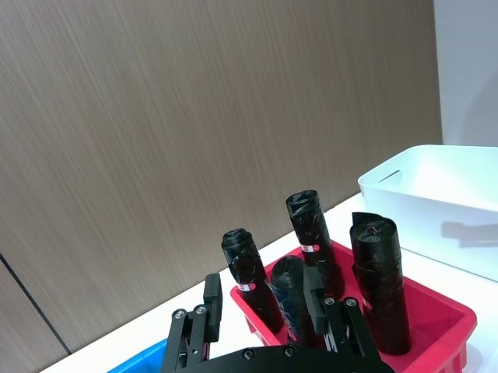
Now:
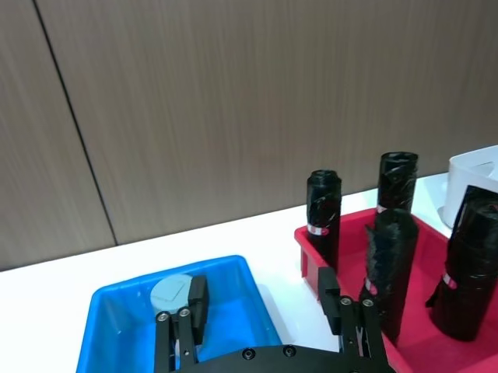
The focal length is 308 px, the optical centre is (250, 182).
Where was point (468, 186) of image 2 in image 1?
[353, 213]
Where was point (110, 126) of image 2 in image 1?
[32, 239]
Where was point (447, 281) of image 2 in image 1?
[366, 304]
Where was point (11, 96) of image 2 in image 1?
out of view
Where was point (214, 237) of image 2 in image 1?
[167, 315]
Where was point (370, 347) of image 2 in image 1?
on the gripper
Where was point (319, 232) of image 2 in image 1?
[247, 288]
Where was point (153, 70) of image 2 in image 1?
[62, 177]
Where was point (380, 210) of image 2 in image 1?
[302, 248]
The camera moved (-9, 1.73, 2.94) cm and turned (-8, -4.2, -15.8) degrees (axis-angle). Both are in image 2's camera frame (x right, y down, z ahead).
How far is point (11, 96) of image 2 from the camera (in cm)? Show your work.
Same point in image 1: out of view, so can't triangulate
Depth by eye: about 40.2 cm
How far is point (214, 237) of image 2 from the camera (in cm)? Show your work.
Same point in image 1: (167, 315)
Lens distortion: small
With the camera's turn undone = (167, 315) rotated by (8, 4.2, 15.8) degrees = (168, 243)
Shift in x = 168 - 214 = -46 px
Pixels from centre = 168 - 250 = -82 px
Depth = (focal length * move right - pixels from centre * move ahead) / shift = (308 * (-9) - (-82) * 2.94) / (-46) = (-2772 - (-241.08)) / (-46) = -2530.92 / (-46) = 55.0 cm
